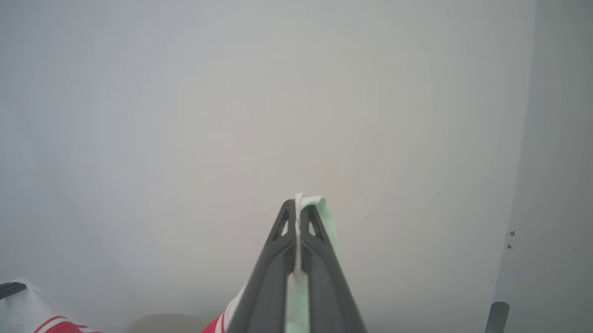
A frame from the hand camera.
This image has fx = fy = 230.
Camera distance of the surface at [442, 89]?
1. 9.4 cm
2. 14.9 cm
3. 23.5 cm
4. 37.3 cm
4. 37.3 cm
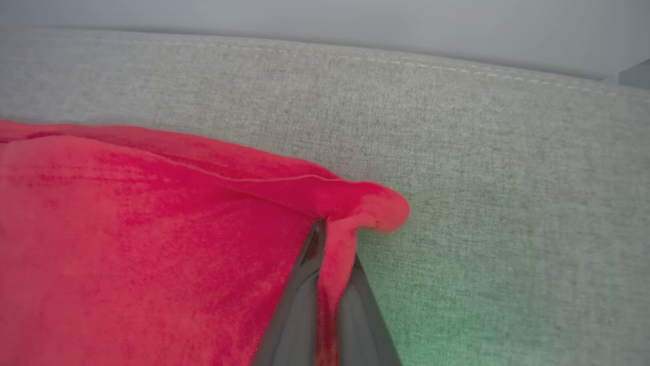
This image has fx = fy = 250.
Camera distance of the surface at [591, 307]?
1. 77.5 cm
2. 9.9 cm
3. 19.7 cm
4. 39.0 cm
2. 9.9 cm
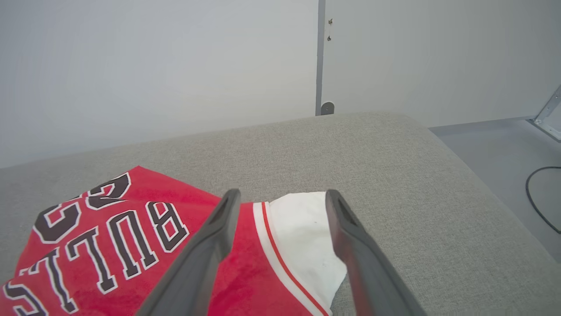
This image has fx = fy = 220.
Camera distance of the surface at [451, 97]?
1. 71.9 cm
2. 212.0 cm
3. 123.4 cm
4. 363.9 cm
1. 71.9 cm
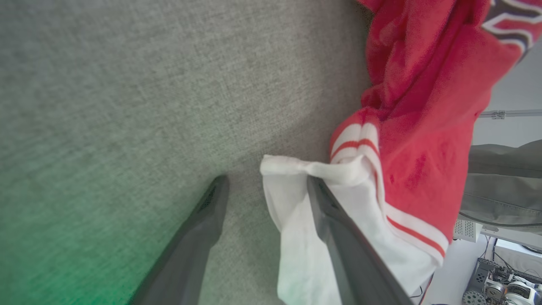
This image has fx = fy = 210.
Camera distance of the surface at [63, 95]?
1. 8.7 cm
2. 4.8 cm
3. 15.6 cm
2. 4.8 cm
